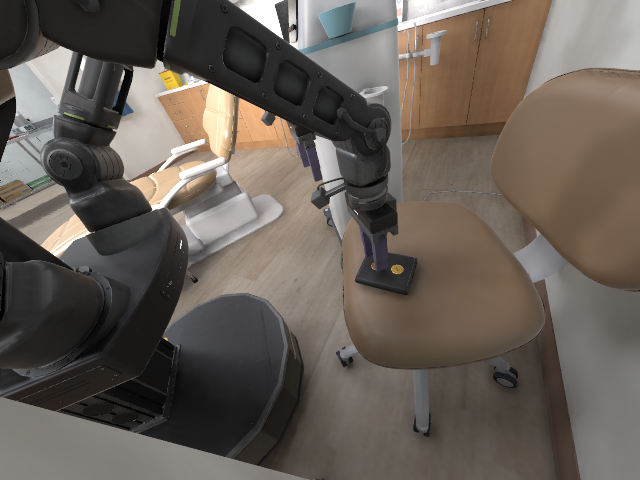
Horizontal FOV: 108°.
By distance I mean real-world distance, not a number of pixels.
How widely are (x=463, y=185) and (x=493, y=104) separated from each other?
81.4cm

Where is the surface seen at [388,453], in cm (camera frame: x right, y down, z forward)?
(20.9, 65.1, 71.5)

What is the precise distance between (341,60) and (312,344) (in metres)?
1.061

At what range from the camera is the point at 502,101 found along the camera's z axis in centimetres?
179.0

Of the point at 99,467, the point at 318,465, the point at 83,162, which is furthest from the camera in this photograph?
the point at 318,465

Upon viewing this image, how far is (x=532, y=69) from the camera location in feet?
5.324

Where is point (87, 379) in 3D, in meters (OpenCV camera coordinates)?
(-0.346, 0.207, 0.349)

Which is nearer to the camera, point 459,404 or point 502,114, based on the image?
point 459,404

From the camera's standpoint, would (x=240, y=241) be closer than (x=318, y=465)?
No

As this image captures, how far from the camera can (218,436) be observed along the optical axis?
0.635 meters

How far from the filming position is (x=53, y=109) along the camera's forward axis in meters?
4.905

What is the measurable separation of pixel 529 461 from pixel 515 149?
82.2 cm

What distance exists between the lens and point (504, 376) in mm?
737

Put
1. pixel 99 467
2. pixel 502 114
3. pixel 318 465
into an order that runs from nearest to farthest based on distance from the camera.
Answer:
pixel 99 467 → pixel 318 465 → pixel 502 114

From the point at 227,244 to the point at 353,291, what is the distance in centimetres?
139.9

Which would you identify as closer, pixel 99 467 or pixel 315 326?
pixel 99 467

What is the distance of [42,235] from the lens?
2768 mm

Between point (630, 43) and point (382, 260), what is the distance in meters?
0.896

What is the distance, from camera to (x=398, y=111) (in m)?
0.866

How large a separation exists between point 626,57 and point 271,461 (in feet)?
5.094

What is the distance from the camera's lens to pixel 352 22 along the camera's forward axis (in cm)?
63.7

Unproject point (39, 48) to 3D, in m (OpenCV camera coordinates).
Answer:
(-0.189, -0.129, 0.158)

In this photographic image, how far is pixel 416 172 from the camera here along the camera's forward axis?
1.855 meters
